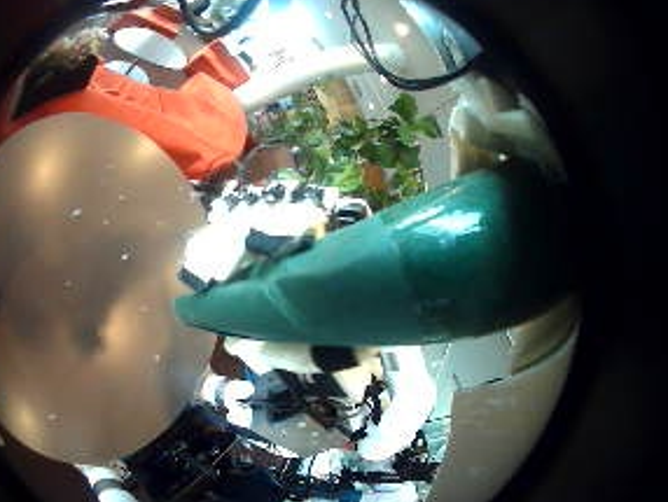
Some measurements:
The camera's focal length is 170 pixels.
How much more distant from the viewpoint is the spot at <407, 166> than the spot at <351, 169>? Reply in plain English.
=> Depth difference is 47.5 centimeters.
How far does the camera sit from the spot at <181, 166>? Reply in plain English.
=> Roughly 64.3 centimeters from the viewpoint.
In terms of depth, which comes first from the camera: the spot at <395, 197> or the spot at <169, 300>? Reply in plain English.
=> The spot at <169, 300> is closer.
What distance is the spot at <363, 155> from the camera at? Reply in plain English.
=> Estimated at 184.0 centimeters.
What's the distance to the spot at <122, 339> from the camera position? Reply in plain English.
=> Around 14.7 centimeters.
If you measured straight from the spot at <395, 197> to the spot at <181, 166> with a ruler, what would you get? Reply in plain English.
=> The distance is about 222.3 centimeters.
